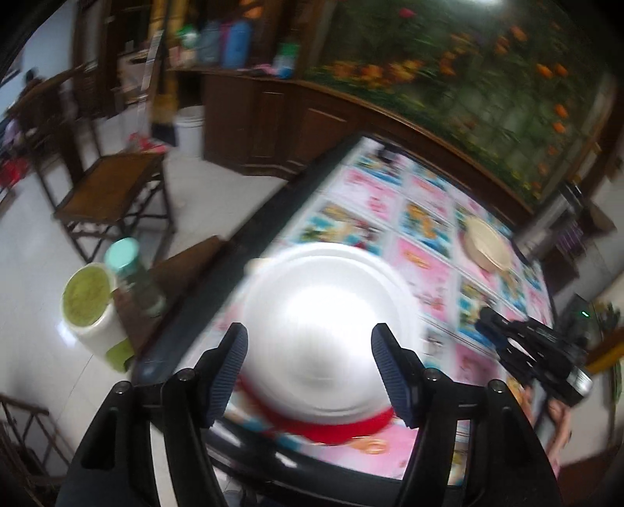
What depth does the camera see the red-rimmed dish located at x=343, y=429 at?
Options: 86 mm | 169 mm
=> 169 mm
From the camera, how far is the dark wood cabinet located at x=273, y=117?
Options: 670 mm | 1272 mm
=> 1272 mm
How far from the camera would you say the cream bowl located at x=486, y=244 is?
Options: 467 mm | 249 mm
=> 467 mm
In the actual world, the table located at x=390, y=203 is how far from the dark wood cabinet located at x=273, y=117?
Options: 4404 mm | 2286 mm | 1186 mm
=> 1186 mm
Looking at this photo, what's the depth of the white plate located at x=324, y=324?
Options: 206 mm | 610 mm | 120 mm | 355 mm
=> 206 mm
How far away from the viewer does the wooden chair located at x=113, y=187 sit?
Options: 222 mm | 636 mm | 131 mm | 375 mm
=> 636 mm
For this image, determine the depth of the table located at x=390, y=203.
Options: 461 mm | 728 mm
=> 461 mm
